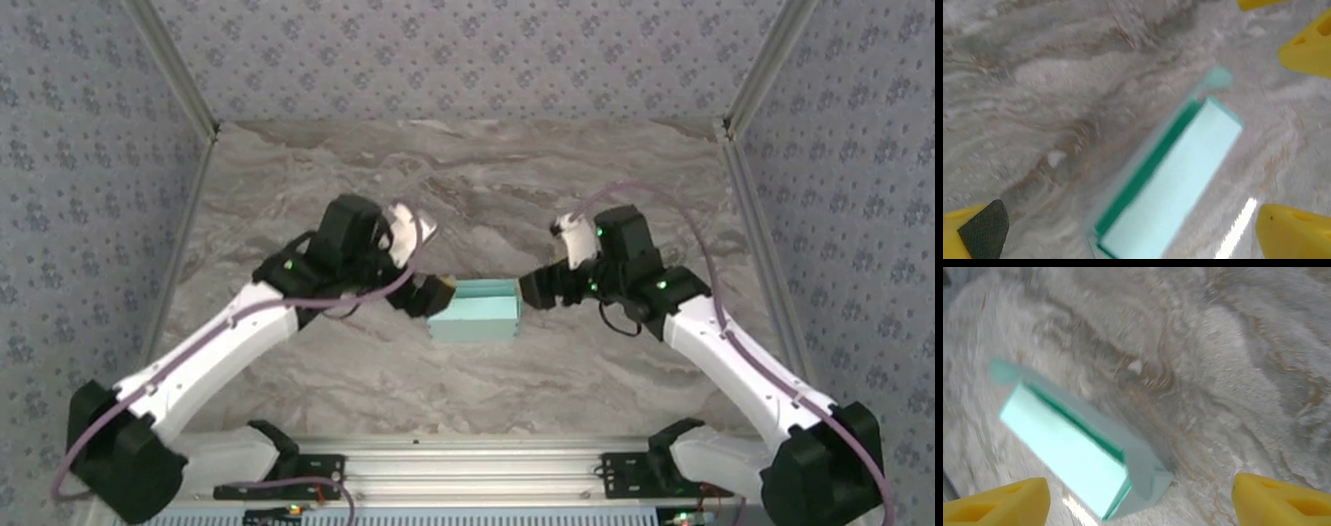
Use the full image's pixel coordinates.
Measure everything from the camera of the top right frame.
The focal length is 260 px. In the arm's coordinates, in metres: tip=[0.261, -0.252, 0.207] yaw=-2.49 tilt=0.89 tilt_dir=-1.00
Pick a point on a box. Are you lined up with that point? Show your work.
Box: at (1174, 190)
Where the gripper would land, going straight down: (1115, 229)
Error right in the image ≈ 0.042 m
Error up in the image ≈ 0.027 m
Image right, in the arm's axes = (cos(yaw), sin(yaw)) = (cos(-2.49), sin(-2.49)) = (-0.795, -0.606)
Image up, in the arm's axes = (-sin(yaw), cos(yaw)) = (0.606, -0.795)
Move = error right · image right + error up · image up = 0.042 · (-0.795, -0.606) + 0.027 · (0.606, -0.795) = (-0.017, -0.047) m
Target = tip + move = (0.261, -0.252) + (-0.017, -0.047) = (0.244, -0.299) m
Length of the move = √((-0.017)² + (-0.047)²) = 0.050 m
Lined up (within 0.02 m)? 0.050 ≥ 0.02, so no
